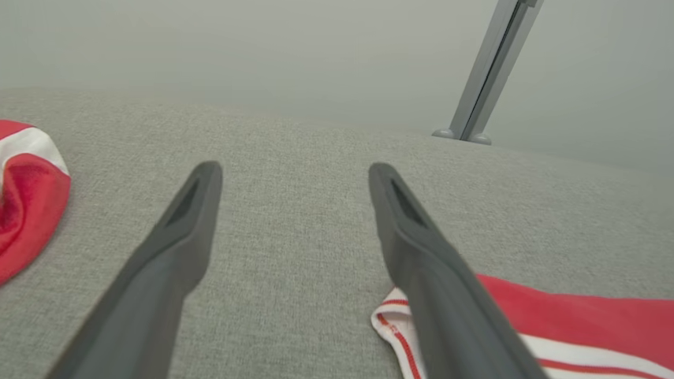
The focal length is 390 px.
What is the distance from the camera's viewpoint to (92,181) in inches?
9.76

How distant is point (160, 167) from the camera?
27.2 cm

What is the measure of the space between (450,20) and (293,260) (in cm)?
52.5

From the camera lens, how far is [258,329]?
0.19 metres

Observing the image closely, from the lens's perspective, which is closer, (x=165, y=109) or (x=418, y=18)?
(x=165, y=109)

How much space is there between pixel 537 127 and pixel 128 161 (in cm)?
68.8

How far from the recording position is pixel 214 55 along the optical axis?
0.63 meters

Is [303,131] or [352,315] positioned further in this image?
[303,131]

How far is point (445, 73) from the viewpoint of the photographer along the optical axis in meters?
0.65

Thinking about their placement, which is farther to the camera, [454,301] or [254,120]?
[254,120]

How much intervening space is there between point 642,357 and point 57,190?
0.32 m

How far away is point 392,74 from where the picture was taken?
0.65 m

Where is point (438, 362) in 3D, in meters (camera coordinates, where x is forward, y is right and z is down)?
(0.068, 0.016, 0.028)

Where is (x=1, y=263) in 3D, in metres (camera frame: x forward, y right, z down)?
(0.178, -0.165, 0.037)

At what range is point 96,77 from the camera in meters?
0.66

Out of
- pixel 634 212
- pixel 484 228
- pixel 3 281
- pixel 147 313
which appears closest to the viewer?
pixel 147 313

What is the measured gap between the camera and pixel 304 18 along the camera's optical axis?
0.59 meters

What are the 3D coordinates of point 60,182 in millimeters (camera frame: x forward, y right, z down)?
(216, -165, -3)

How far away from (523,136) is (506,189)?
0.45m

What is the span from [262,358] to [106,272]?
0.308 ft

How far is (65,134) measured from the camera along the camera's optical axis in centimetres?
29.2

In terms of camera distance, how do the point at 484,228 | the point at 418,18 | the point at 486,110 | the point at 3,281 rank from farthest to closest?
the point at 486,110 → the point at 418,18 → the point at 484,228 → the point at 3,281

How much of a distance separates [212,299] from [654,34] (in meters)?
0.77
